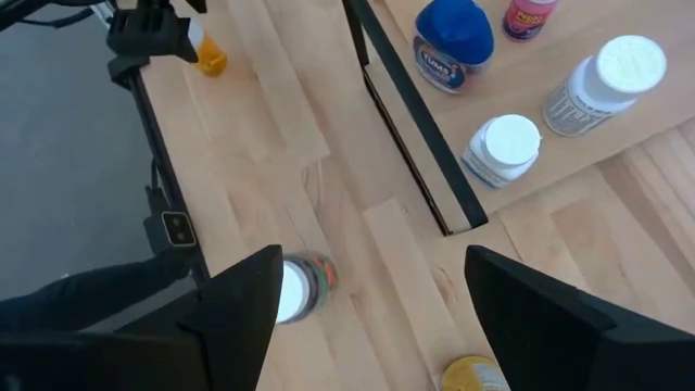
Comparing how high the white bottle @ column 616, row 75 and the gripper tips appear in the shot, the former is higher.
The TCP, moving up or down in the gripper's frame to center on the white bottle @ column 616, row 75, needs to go 5 centimetres up.
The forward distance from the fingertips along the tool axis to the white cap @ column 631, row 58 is 17 centimetres.
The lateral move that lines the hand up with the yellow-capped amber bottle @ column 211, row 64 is 18 centimetres to the left.
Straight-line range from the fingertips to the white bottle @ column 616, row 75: 25 centimetres.
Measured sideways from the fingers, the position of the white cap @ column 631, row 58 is 19 centimetres to the right.
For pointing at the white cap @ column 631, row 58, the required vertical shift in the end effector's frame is up.
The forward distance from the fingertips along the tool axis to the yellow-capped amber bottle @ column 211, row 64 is 38 centimetres.
